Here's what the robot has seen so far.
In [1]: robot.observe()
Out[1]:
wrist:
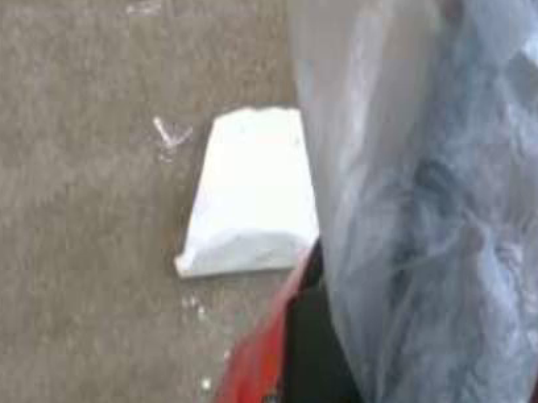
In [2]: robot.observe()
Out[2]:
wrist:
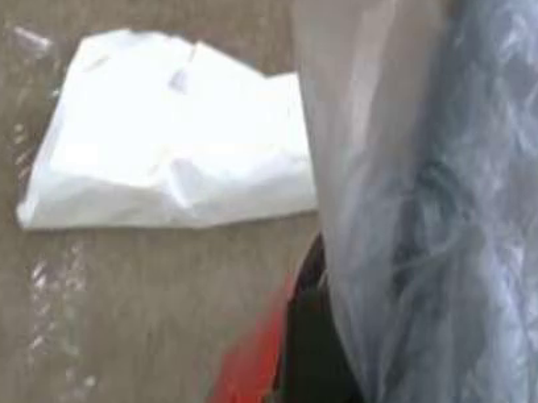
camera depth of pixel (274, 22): 57.7 cm
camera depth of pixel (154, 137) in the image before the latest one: 60.0 cm
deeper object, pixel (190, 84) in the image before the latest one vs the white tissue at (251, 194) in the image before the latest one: pixel (190, 84) in the image before the latest one
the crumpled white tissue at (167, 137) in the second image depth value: 47.3 cm
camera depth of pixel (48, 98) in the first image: 59.6 cm
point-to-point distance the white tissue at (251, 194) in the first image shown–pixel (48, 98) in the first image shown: 19.8 cm
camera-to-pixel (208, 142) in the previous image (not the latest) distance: 57.9 cm
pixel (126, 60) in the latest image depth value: 48.9 cm
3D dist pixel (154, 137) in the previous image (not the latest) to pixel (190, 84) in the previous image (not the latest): 5.6 cm
